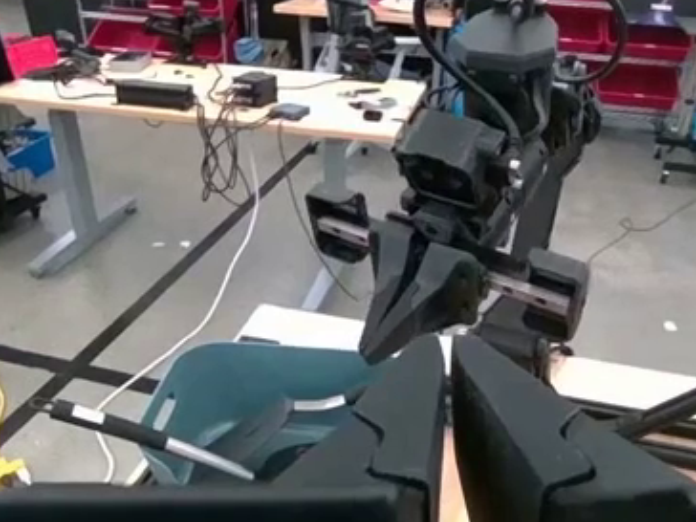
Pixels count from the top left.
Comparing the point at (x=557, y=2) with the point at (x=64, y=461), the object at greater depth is the point at (x=557, y=2).
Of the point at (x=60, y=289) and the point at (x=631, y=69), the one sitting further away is the point at (x=631, y=69).
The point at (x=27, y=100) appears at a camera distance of 7.5 feet.
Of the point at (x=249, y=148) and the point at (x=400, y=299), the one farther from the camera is the point at (x=249, y=148).
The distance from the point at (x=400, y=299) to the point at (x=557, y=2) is 13.9 feet.
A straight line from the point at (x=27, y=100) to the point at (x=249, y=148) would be 5.5 feet long.
